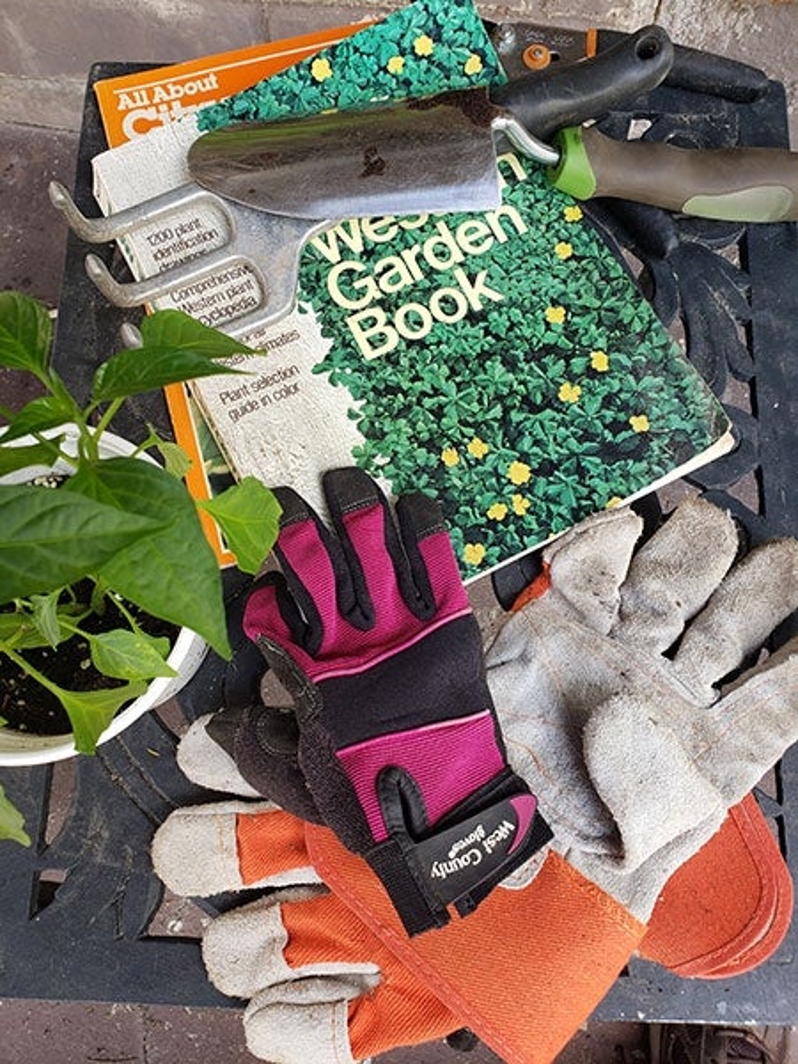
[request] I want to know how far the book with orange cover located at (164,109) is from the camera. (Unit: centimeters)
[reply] Around 90.0 centimetres.
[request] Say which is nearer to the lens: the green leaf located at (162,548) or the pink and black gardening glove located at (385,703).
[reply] The green leaf.
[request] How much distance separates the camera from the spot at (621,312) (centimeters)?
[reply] Around 89.0 centimetres.
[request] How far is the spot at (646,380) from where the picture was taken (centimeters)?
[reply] Around 88.4 centimetres.
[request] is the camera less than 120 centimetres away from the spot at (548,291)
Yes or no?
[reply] Yes.
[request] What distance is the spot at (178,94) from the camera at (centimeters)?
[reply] Around 89.8 centimetres.
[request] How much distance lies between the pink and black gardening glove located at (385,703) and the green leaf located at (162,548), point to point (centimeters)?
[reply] Around 24.6 centimetres.
